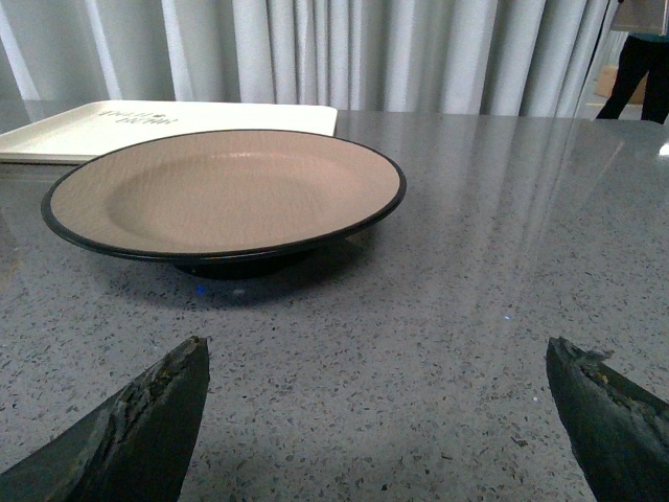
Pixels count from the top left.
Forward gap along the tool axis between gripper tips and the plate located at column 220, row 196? about 21.8 cm
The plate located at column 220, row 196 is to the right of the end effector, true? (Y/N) N
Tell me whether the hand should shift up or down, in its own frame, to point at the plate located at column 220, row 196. down
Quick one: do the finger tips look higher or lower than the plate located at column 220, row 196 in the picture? lower
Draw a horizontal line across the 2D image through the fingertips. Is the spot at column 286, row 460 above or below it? below
